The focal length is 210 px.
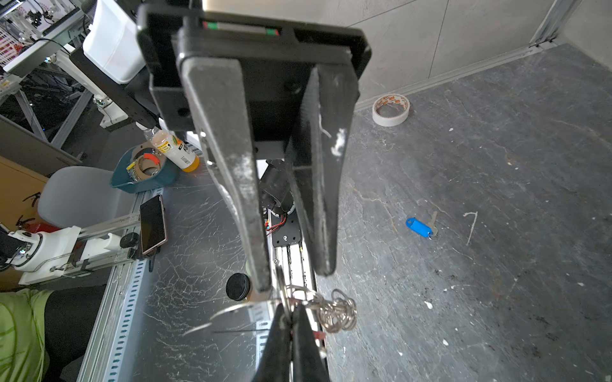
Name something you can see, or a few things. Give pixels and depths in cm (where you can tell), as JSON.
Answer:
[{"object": "keyring", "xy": [338, 312]}, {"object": "worktop", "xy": [464, 298], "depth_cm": 36.3}]

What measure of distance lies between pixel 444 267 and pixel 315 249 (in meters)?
0.420

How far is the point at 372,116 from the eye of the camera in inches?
23.52

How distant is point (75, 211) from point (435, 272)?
3.899 ft

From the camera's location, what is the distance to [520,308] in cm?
33.8

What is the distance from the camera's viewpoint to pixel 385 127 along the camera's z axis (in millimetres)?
573

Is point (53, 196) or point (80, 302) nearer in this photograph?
point (80, 302)

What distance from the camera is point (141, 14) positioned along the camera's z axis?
77 mm

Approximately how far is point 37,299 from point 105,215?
32.9 centimetres

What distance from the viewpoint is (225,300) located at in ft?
1.578

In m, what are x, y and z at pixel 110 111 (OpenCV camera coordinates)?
(-0.859, -0.356, 1.018)

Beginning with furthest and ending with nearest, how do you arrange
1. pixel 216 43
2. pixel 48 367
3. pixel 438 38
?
1. pixel 48 367
2. pixel 438 38
3. pixel 216 43

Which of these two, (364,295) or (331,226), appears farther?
(364,295)

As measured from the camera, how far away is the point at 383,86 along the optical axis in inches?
26.48

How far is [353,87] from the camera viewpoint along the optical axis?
9.3 cm

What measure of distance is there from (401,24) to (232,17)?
2.089 ft

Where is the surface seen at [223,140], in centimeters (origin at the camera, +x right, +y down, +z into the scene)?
(-2.4, -1.7, 7.6)

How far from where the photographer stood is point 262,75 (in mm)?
86
